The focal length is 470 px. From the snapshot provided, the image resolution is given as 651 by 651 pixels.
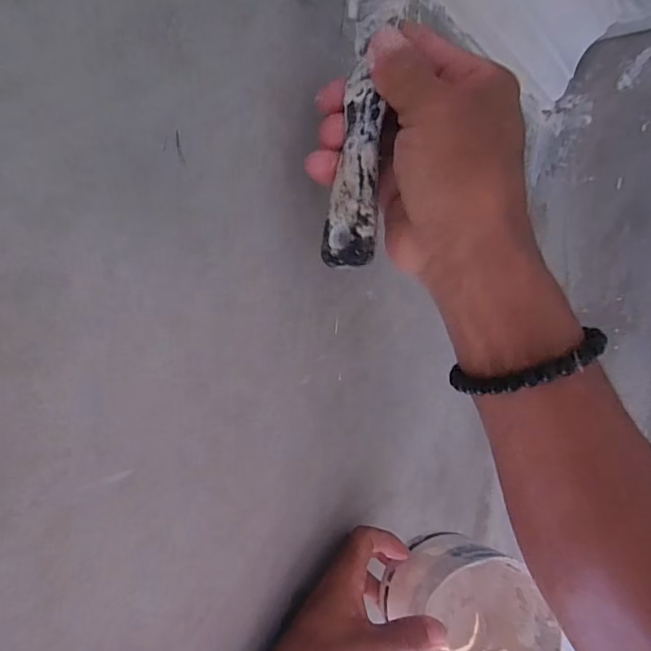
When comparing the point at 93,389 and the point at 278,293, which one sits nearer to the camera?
the point at 93,389

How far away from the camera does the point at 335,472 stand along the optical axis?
1.193 ft

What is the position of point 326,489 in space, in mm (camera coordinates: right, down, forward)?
(-1, 128, 354)

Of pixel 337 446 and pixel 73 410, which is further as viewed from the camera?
pixel 337 446

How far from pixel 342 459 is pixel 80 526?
218 mm

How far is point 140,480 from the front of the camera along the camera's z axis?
211 millimetres

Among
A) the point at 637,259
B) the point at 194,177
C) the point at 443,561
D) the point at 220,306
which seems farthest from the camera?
the point at 637,259

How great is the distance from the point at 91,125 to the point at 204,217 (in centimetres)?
6.3

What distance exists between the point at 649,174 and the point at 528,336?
0.469 meters

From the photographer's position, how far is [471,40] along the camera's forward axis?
1.454ft

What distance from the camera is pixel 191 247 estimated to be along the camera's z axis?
0.225m

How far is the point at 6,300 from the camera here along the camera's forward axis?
0.159 m

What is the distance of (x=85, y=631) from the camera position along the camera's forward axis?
0.196 metres

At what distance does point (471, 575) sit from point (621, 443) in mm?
248

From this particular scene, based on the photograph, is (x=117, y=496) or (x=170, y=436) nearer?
(x=117, y=496)

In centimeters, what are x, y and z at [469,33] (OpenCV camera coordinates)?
(11.4, -23.7, 43.4)

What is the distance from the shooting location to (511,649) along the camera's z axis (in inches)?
14.79

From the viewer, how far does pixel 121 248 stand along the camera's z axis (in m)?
0.194

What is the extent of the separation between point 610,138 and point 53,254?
2.041 feet

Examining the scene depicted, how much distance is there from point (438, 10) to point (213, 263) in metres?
0.284

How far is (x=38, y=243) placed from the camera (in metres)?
0.167

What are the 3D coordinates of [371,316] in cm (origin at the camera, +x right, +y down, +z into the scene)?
(3.3, -0.5, 37.5)

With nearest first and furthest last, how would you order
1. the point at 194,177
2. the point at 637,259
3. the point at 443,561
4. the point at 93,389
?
the point at 93,389 → the point at 194,177 → the point at 443,561 → the point at 637,259
